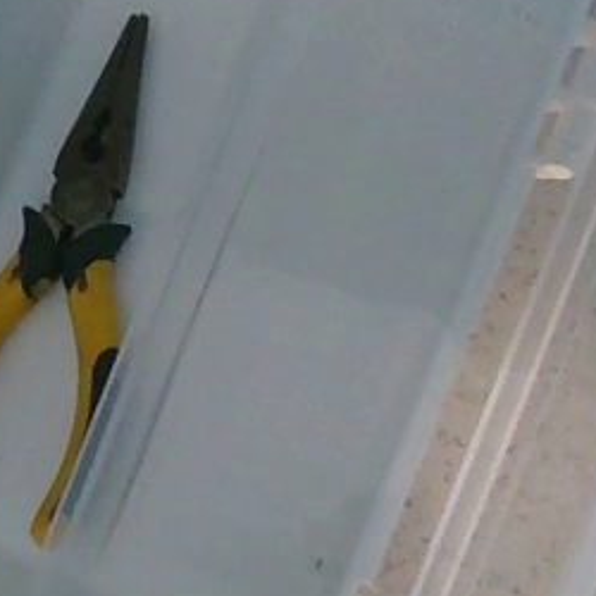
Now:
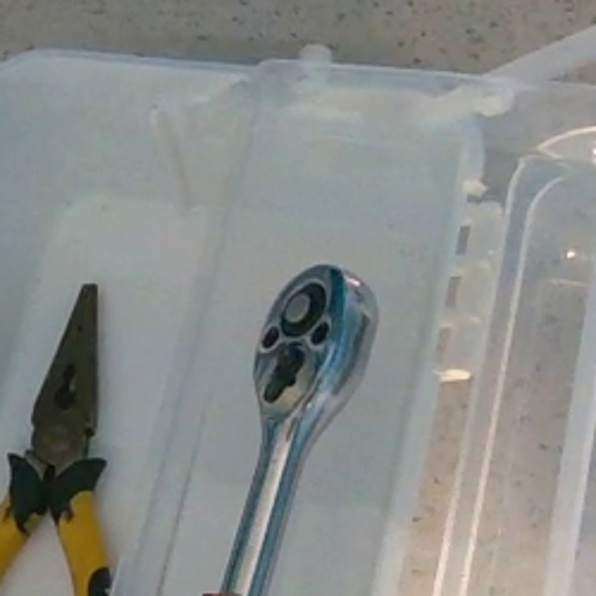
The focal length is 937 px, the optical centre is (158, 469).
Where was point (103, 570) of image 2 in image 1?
[112, 351]
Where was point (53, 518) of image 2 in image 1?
[65, 285]
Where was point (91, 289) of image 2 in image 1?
[141, 21]
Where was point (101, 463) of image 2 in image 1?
[125, 230]
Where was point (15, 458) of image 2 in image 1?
[30, 213]
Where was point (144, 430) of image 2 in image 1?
[180, 197]
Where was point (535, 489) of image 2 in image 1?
out of view
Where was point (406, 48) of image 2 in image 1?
out of view
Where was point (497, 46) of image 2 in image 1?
out of view
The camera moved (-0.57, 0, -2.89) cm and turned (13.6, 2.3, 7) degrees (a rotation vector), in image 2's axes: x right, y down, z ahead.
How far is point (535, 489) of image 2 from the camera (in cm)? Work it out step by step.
In image 1: out of view, so can't triangulate
Depth ~ 29.2 cm
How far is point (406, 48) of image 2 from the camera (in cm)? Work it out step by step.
In image 1: out of view, so can't triangulate
Depth ~ 34.7 cm
